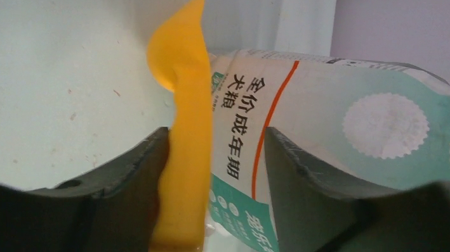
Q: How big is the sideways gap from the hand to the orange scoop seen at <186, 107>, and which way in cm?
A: Left 1.8 centimetres
